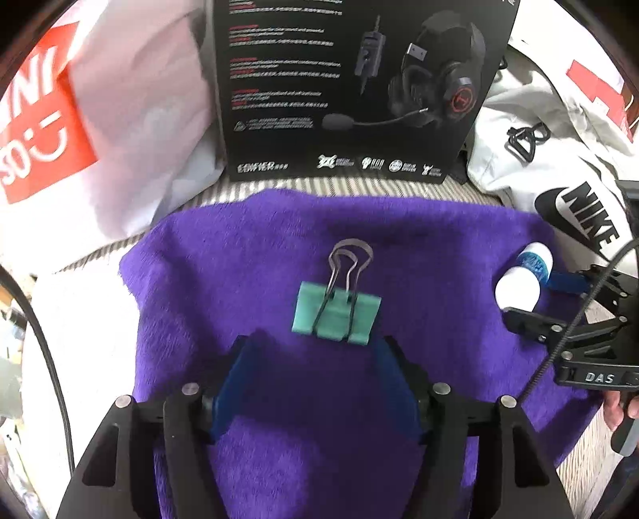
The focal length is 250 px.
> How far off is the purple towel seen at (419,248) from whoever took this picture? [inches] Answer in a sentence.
From the viewpoint of this photo, the purple towel seen at (419,248) is 6.4 in away.
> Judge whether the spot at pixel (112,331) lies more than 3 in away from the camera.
Yes
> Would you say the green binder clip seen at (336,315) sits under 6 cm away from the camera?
No
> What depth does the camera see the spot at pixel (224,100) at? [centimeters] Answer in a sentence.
Seen from the camera, the spot at pixel (224,100) lies at a depth of 12.3 cm.
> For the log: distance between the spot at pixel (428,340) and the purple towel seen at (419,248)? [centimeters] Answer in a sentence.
Taking depth into account, the spot at pixel (428,340) and the purple towel seen at (419,248) are 6.5 cm apart.
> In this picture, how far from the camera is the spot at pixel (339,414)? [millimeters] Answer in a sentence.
The estimated depth of the spot at pixel (339,414) from the camera is 111 mm.
